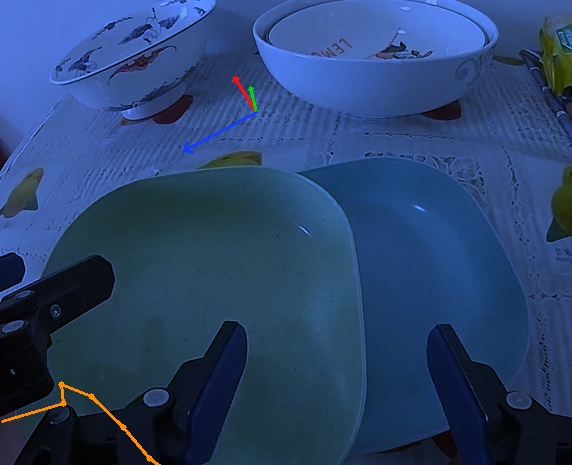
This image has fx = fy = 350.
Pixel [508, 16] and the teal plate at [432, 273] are 338 millimeters apart.
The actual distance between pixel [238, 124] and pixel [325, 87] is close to 91 millimeters.
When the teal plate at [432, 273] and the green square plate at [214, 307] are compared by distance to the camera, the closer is the green square plate.
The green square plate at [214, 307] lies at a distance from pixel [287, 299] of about 33 millimeters.
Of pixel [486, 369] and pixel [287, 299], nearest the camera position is pixel [486, 369].
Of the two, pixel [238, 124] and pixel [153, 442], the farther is pixel [238, 124].
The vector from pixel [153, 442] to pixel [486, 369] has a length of 83 millimeters.
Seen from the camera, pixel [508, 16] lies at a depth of 287 millimeters.
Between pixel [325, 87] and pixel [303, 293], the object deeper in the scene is pixel [325, 87].
